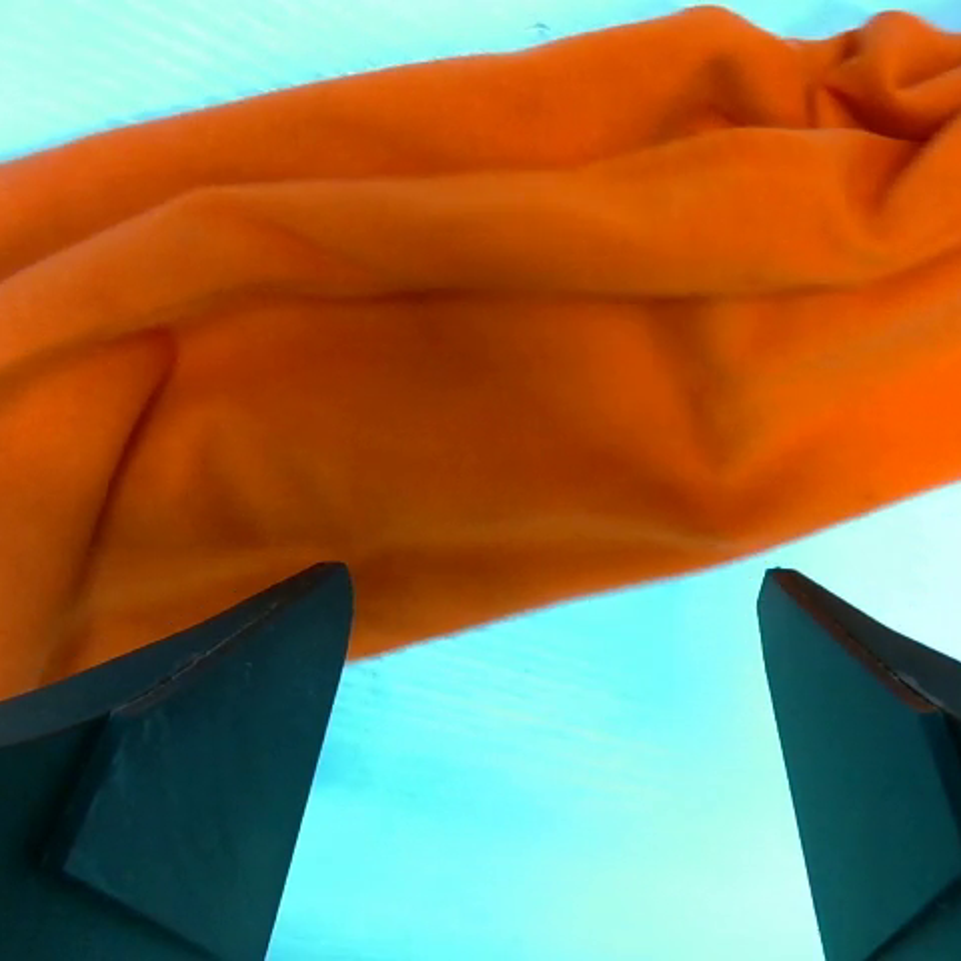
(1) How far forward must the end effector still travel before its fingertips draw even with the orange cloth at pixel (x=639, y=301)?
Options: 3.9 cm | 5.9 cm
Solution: 3.9 cm
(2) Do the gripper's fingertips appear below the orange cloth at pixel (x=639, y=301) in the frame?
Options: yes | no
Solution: yes
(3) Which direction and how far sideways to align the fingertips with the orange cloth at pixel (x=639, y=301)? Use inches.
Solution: Right: 0.6 in
